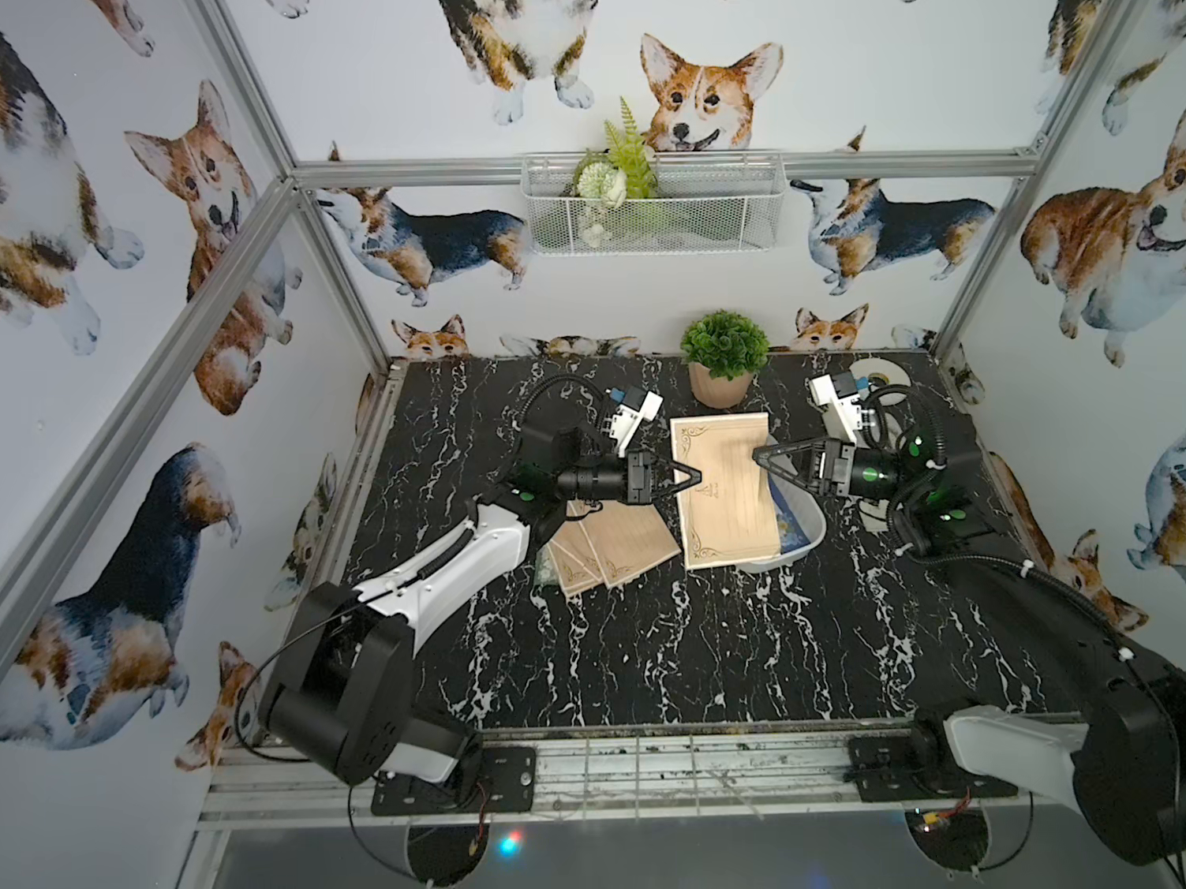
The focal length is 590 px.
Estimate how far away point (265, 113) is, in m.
0.853
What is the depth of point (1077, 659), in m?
0.460
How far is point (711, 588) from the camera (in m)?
0.917
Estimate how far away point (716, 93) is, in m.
0.885
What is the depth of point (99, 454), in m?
0.578
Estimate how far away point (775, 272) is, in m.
1.127
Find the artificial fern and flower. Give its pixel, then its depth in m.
(604, 182), 0.837 m
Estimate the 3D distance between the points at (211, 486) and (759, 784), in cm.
79.9
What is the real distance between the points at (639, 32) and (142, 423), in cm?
77.6
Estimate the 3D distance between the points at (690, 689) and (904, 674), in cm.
30.5
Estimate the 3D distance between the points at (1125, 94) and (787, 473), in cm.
73.1
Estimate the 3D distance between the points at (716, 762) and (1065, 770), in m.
0.413
